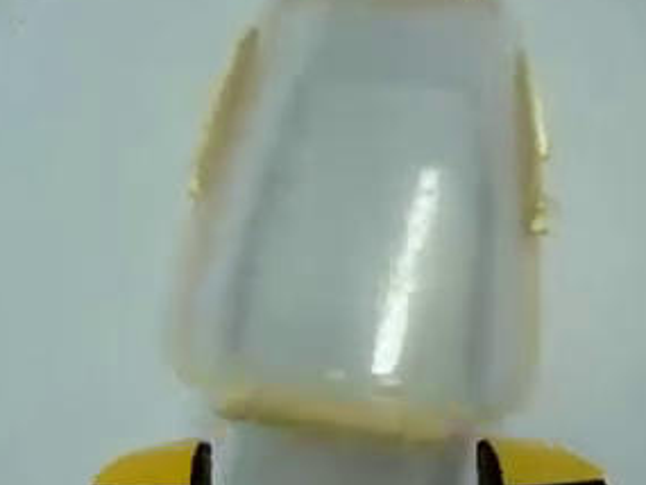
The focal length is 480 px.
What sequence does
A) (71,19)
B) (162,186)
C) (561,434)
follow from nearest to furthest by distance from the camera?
(561,434), (162,186), (71,19)

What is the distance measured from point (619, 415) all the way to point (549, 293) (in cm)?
6.7

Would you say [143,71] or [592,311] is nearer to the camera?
[592,311]

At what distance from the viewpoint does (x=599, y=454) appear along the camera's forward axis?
16.8 cm

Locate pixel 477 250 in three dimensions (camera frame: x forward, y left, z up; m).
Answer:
(0.211, -0.070, -0.004)

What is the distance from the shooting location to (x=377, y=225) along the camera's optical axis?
22.0cm

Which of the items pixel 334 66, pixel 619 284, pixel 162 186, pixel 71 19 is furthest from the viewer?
pixel 71 19

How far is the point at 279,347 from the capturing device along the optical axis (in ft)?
0.661

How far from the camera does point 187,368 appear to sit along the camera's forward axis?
201mm

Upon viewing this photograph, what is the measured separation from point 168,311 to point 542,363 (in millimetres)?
168

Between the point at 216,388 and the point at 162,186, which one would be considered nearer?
the point at 216,388

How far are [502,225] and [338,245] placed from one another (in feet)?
0.253

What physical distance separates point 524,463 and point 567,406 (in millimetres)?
112

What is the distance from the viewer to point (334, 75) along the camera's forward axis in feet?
0.845

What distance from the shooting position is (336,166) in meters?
0.234

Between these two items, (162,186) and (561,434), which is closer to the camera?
(561,434)

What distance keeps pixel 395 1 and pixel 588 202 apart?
0.576 ft

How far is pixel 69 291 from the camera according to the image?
219 mm

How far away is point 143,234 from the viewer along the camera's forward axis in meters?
0.228

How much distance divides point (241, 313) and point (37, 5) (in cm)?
34.0

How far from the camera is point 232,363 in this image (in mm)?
200

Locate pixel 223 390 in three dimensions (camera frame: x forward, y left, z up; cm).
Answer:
(19.6, 4.3, -6.3)

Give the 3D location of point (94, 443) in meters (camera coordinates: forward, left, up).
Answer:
(0.189, 0.105, -0.092)
